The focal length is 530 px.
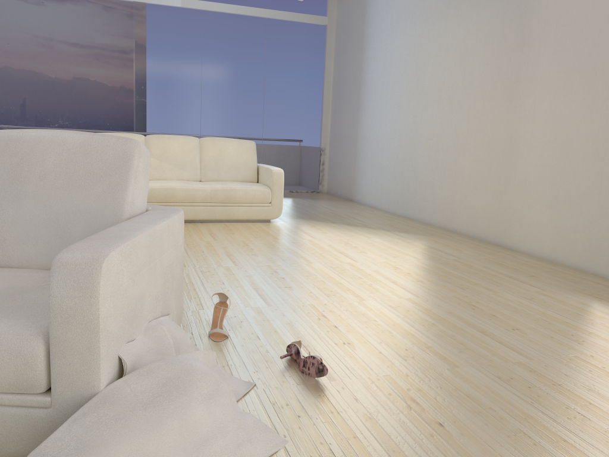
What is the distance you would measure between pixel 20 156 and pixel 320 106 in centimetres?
727

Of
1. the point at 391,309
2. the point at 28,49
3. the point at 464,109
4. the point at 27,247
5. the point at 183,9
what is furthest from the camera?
the point at 28,49

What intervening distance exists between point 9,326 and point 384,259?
119 inches

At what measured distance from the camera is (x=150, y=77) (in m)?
7.88

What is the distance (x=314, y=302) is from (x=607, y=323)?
5.02ft

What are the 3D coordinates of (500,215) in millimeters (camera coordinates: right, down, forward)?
(1793, -117, 4824)

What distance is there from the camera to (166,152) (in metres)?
5.67

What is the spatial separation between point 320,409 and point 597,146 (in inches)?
125

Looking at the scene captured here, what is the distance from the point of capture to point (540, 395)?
6.22ft

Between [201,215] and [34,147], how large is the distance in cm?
345

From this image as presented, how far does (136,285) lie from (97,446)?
47cm

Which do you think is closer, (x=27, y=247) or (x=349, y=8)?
(x=27, y=247)

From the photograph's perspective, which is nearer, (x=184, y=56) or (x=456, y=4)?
(x=456, y=4)

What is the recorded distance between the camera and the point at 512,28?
465 cm

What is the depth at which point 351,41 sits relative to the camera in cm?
799

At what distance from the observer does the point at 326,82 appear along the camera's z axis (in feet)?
28.6

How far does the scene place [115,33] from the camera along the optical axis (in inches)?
538

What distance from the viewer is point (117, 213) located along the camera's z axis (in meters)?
1.81

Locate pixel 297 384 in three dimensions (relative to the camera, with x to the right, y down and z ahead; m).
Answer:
(-0.03, 0.56, 1.90)

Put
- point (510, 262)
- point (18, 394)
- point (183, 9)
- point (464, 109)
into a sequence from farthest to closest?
1. point (183, 9)
2. point (464, 109)
3. point (510, 262)
4. point (18, 394)

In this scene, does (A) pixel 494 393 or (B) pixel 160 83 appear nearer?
(A) pixel 494 393

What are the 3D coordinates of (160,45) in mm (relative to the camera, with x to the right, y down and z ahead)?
(-2139, -2724, 7856)

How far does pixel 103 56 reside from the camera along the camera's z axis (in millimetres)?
13448
